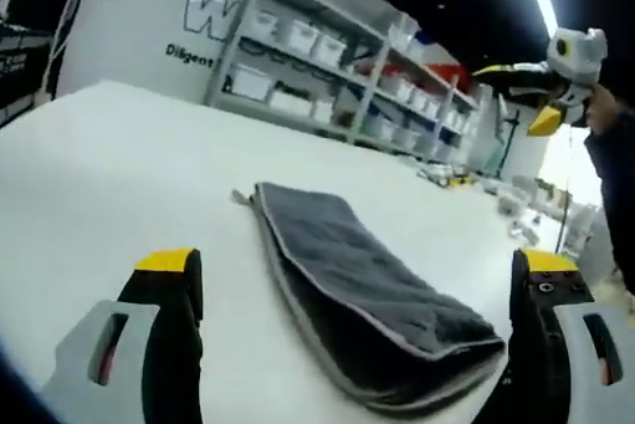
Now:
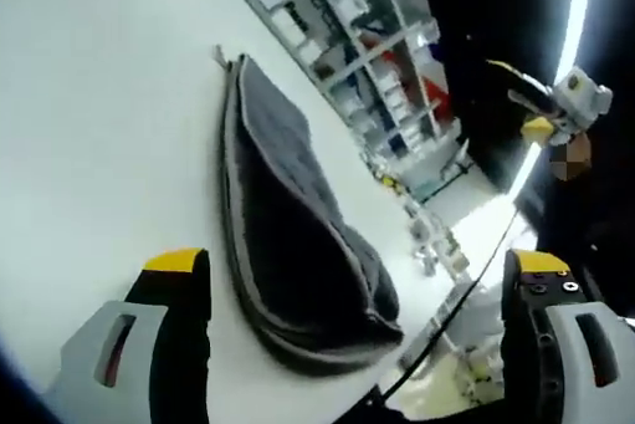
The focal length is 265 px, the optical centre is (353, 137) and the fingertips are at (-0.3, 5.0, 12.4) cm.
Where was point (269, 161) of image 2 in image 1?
[316, 281]
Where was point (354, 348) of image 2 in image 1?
[457, 376]
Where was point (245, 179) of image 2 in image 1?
[304, 303]
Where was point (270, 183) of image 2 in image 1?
[322, 299]
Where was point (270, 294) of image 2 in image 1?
[358, 378]
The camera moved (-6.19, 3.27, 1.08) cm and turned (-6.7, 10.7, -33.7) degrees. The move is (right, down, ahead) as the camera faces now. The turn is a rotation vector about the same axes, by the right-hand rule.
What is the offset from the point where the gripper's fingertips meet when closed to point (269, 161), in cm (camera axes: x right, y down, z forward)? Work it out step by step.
Match in image 1: (316, 281)
Lens distortion: too large to triangulate
Depth ~ 19.2 cm
Right of the camera ~ -6.4 cm
Down from the camera ~ 1.8 cm
From the fingertips = (right, down, depth) - fingertips = (-6.4, 1.8, 19.2) - (-0.3, 5.0, 12.4) = (-6.1, -3.2, 6.8) cm
Between the fingers? no
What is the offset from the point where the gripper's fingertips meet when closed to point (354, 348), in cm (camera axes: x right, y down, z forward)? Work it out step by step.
Match in image 1: (457, 376)
Lens distortion: too large to triangulate
Depth ~ 15.3 cm
Right of the camera ~ 0.1 cm
Down from the camera ~ 16.1 cm
From the fingertips = (right, down, depth) - fingertips = (0.1, 16.1, 15.3) - (-0.3, 5.0, 12.4) = (0.4, 11.1, 2.9) cm
Between the fingers? no
